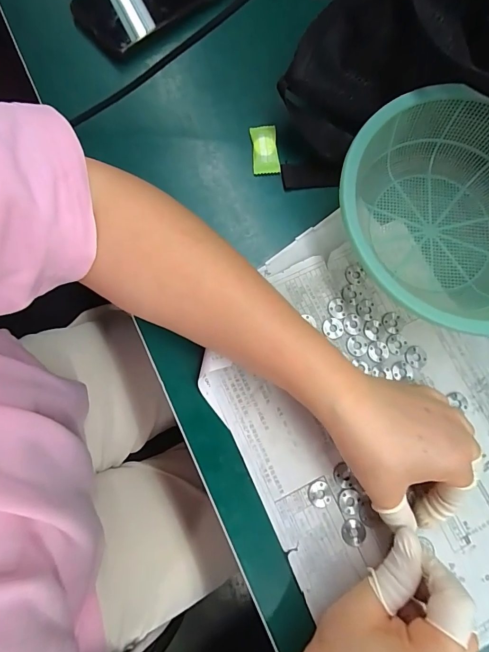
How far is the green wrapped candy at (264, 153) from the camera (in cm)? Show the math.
Edges: (262, 126), (267, 175)
True size ≈ 4.5 cm
Apparent size = √((267 − 262)² + (175 − 126)²) = 49 px
Focal length ≈ 370 px
Distance from the camera = focal length × true size ÷ apparent size = 370 × 4.5 ÷ 49 = 34.0 cm
